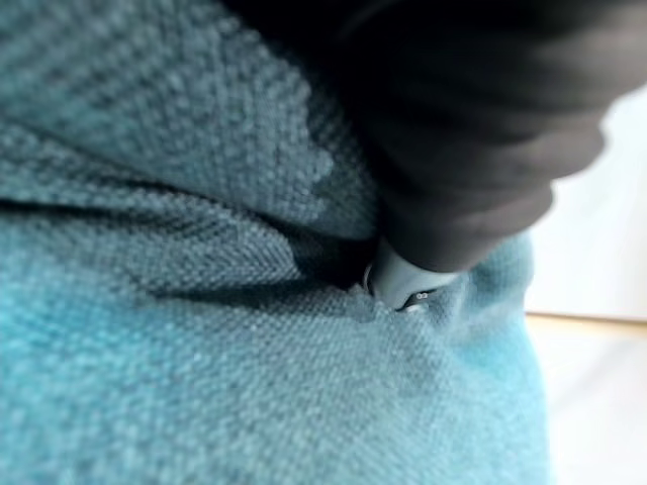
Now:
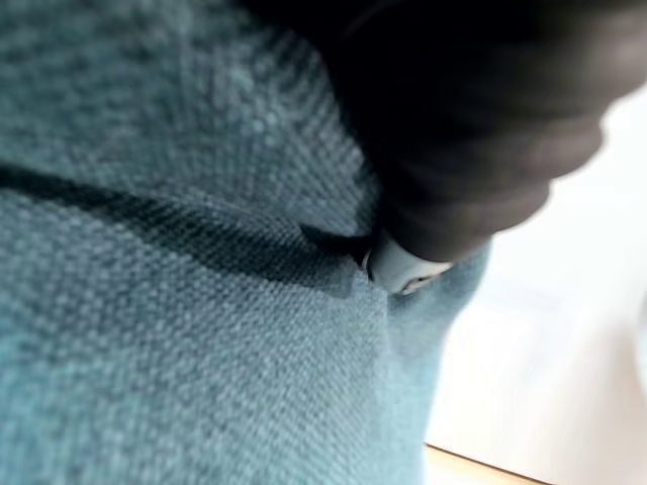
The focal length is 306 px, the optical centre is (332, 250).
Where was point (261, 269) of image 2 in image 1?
moved
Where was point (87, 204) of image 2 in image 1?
moved
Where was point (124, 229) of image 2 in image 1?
moved
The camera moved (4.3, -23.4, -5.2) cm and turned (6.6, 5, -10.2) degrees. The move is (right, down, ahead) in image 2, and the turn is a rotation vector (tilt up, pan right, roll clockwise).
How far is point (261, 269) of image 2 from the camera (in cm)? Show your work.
Match in image 1: it moved, so can't triangulate
Depth: about 8.2 cm
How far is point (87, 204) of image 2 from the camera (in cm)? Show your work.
Match in image 1: it moved, so can't triangulate
Depth: about 6.0 cm
